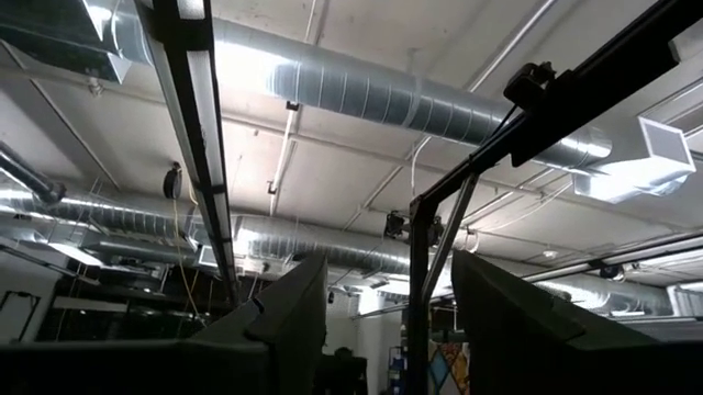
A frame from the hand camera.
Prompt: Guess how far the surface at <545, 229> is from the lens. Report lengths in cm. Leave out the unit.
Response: 417.7

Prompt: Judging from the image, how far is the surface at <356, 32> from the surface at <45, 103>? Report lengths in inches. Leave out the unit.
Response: 109.9

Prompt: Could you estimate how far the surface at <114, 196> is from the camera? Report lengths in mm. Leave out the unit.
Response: 4294

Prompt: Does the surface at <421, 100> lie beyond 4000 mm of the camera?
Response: no

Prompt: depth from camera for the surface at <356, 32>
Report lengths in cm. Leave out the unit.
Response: 216.8

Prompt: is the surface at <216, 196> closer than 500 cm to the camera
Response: yes

